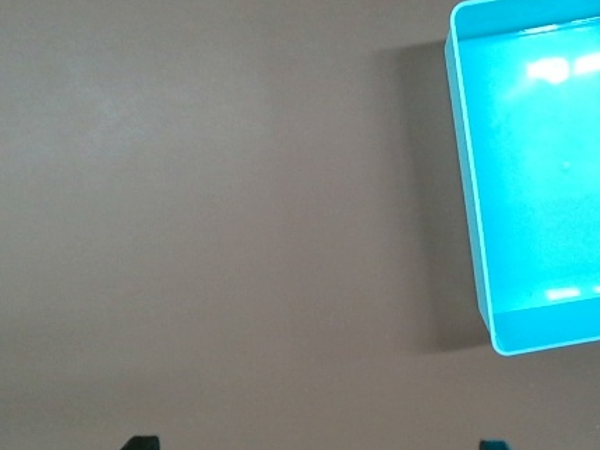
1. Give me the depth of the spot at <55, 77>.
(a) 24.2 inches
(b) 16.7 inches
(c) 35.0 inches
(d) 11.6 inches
(a) 24.2 inches
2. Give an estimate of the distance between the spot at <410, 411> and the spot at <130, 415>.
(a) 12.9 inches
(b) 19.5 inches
(a) 12.9 inches
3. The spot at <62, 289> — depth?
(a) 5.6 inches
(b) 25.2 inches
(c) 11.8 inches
(b) 25.2 inches
